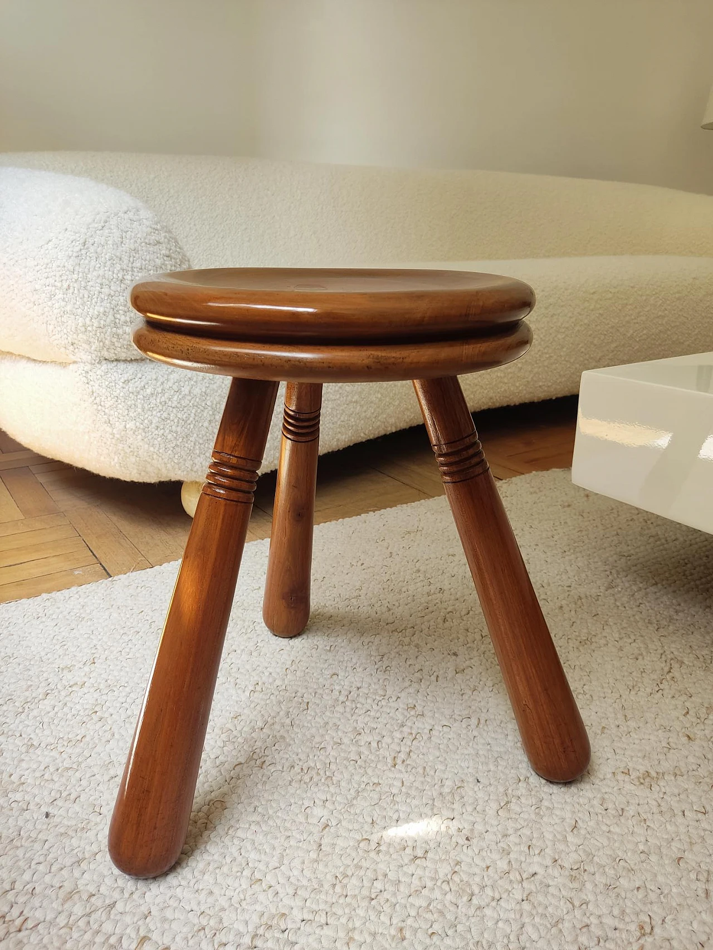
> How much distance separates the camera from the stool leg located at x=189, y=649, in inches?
approximately 29.3 inches
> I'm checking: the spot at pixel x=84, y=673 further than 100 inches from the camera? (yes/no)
no
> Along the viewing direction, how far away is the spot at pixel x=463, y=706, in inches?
approximately 36.8 inches
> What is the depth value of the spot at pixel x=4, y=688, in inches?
approximately 37.8 inches
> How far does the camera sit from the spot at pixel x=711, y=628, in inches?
approximately 42.3 inches
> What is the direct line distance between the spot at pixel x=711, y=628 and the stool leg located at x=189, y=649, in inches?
approximately 23.1 inches
